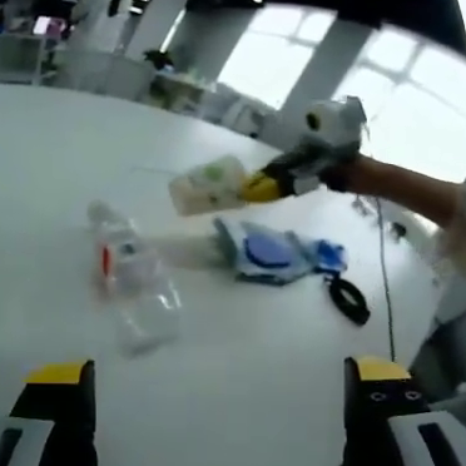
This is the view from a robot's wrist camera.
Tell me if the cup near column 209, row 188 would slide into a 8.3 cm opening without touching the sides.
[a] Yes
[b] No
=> a
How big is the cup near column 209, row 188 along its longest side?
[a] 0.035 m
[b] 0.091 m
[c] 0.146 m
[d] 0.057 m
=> b
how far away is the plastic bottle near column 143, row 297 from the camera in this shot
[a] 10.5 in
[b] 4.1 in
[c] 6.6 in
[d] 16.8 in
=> a
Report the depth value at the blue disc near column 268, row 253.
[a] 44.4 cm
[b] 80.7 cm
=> a
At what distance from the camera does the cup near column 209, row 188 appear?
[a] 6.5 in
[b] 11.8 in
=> b
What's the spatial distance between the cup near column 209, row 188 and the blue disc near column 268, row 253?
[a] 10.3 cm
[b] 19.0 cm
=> b
